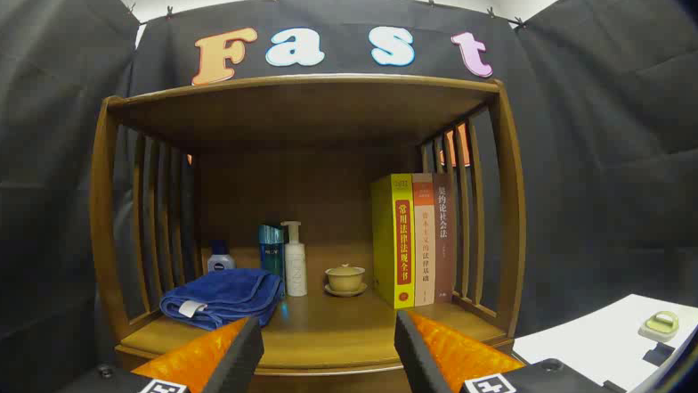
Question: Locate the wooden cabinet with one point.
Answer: (x=309, y=243)

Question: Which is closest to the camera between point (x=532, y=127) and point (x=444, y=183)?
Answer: point (x=444, y=183)

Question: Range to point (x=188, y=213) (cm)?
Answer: 59.2

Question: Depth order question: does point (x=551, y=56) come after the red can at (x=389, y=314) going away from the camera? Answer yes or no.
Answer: Can't see any red can

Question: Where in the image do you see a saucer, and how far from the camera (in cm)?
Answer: (x=355, y=292), 59.2 cm

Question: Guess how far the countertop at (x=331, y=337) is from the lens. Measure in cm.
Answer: 38.6

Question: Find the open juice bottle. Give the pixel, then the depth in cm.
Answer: Can't see any open juice bottle

